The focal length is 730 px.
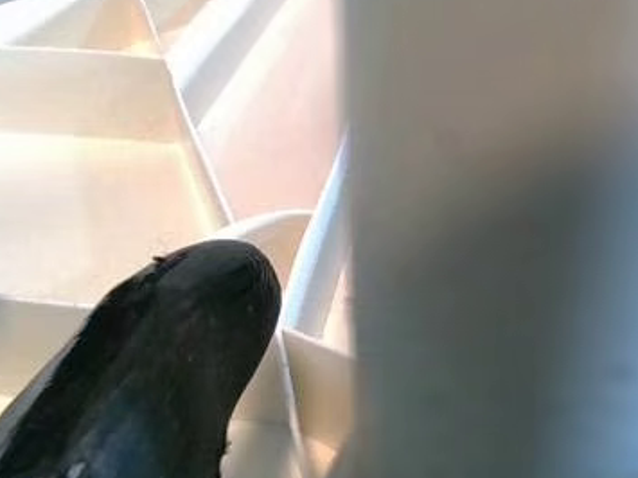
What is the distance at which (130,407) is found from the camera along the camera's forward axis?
0.224ft

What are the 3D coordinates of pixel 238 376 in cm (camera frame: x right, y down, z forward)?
(-0.9, 1.6, 9.1)

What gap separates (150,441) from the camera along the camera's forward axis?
70 mm

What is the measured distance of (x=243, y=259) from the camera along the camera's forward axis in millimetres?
94

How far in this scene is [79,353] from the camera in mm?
73

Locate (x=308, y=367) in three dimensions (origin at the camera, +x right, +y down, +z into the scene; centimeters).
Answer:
(-0.1, 2.0, 11.3)

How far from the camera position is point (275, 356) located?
0.376ft

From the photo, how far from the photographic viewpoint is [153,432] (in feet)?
0.232

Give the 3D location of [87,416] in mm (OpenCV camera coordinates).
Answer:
(-20, 15, 66)

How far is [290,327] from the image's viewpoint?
12.2cm

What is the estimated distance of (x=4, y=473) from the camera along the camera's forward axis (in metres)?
0.063

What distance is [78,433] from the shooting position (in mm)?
65
